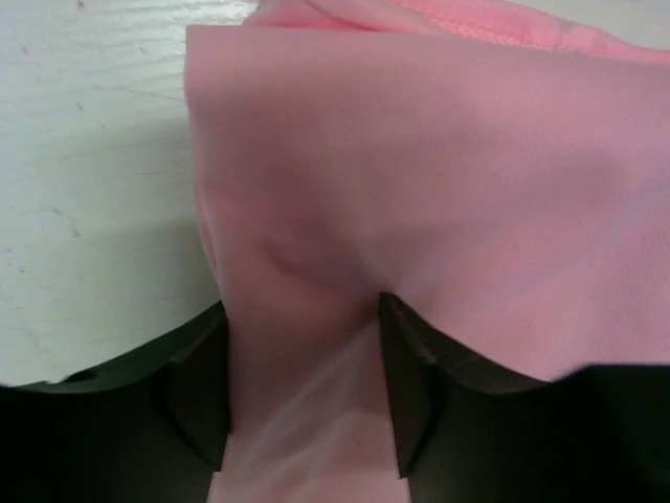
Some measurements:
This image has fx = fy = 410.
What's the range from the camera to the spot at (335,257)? 13.3 centimeters
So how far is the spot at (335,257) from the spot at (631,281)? 11.1 centimeters
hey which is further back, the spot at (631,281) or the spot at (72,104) the spot at (631,281)
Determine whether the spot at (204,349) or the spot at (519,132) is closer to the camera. the spot at (204,349)
